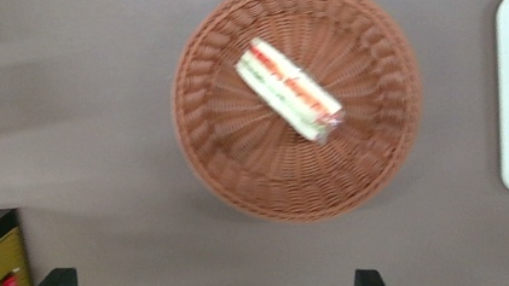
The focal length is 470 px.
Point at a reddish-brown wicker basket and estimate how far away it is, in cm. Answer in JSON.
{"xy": [253, 159], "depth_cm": 61.1}
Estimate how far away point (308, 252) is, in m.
0.647
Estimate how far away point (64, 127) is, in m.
0.623
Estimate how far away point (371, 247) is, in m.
0.642
